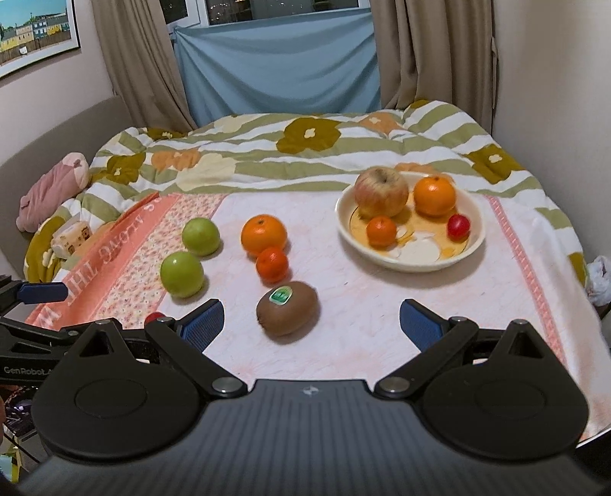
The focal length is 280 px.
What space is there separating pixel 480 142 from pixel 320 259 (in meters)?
0.93

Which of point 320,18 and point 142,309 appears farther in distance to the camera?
point 320,18

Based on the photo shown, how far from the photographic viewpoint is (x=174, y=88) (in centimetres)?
135.2

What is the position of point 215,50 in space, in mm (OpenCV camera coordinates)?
(-543, -1076, 1319)

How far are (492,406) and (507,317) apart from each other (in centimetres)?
26.6

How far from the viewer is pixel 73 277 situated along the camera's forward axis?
0.30 meters

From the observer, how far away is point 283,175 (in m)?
0.90

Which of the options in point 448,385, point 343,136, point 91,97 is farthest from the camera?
point 91,97

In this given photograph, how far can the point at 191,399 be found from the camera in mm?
49

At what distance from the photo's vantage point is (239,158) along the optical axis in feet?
3.39

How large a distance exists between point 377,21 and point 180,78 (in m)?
1.12

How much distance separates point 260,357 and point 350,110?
1538mm

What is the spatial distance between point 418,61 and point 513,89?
484mm

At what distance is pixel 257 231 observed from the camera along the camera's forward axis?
1.115ft

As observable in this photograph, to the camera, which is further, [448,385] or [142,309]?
[142,309]

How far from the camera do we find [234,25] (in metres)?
1.23

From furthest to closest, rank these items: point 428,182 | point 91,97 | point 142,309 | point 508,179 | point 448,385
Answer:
1. point 91,97
2. point 508,179
3. point 428,182
4. point 142,309
5. point 448,385

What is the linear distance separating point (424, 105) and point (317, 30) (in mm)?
709

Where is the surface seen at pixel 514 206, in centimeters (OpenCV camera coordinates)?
(32.7, -4.9, 36.6)

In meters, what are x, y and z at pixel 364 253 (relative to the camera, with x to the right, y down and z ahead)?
(0.060, 0.019, 0.308)

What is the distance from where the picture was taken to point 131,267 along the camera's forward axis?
374mm

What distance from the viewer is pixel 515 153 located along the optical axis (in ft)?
3.46
